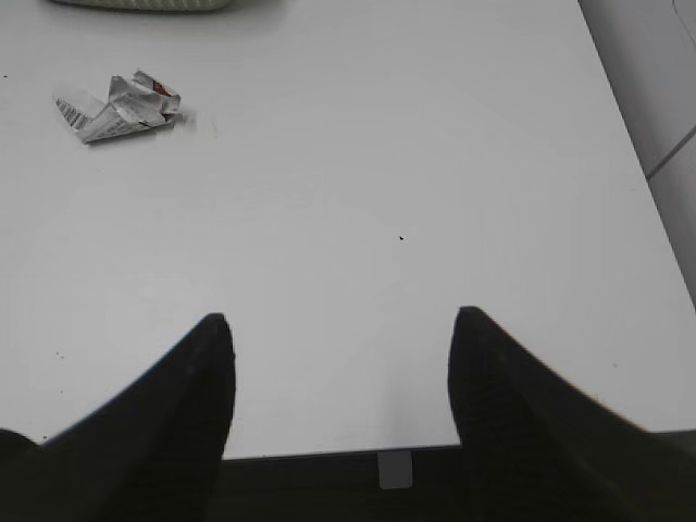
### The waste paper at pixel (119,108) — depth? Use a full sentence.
The waste paper at pixel (119,108) lies at roughly 375 millimetres from the camera.

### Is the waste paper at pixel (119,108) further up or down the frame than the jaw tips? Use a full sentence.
In the frame, the waste paper at pixel (119,108) appears further up.

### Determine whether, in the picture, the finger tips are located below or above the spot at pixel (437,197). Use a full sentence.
In the picture, the finger tips are below the spot at pixel (437,197).

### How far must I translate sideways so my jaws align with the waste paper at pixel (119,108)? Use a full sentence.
Laterally, the waste paper at pixel (119,108) lies away from the gripper tips by 152 millimetres to the left.

